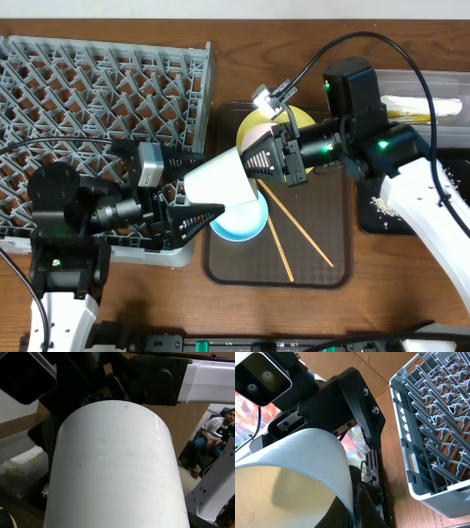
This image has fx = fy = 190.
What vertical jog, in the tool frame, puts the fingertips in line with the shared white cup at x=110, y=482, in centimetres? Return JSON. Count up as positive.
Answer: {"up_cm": 3.1}
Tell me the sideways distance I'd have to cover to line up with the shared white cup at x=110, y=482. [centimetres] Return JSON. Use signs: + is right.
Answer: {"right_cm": 0.7}
